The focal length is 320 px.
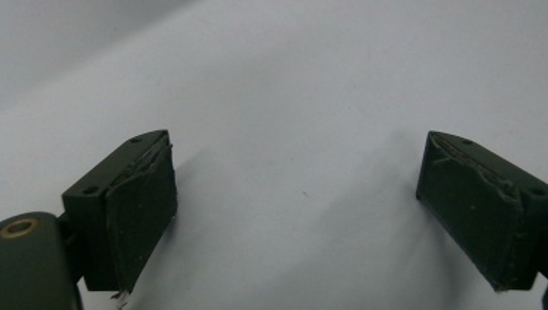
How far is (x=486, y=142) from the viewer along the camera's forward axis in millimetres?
114

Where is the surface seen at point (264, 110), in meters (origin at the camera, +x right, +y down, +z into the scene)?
(-0.004, -0.017, 0.119)

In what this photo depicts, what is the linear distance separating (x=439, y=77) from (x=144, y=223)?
0.397 ft

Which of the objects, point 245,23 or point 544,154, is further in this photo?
point 245,23

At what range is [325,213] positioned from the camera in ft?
0.335

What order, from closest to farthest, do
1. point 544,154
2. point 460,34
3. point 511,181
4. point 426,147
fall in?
point 511,181 < point 426,147 < point 544,154 < point 460,34

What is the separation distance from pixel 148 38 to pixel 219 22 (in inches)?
1.22

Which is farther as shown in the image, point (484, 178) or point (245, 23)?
point (245, 23)

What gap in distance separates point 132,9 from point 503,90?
16.2 cm

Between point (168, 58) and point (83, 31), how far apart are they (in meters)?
0.042

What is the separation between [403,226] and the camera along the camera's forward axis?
10.1 cm

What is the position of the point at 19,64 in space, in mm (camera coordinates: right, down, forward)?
(-103, -37, 128)

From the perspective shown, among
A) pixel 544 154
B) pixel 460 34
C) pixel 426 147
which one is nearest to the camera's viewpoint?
pixel 426 147

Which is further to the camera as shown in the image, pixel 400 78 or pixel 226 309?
pixel 400 78

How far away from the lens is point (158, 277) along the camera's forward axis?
94 mm

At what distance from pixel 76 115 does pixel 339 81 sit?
10.2 centimetres

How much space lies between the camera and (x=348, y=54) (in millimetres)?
131

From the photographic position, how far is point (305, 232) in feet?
0.327

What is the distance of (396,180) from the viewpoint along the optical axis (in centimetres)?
10.7

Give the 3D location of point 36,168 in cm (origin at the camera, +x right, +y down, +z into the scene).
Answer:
(-8.2, 0.5, 10.8)

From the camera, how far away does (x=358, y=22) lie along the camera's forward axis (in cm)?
13.9

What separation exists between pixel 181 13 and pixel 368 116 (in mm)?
94

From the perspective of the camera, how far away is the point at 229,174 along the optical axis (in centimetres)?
10.8
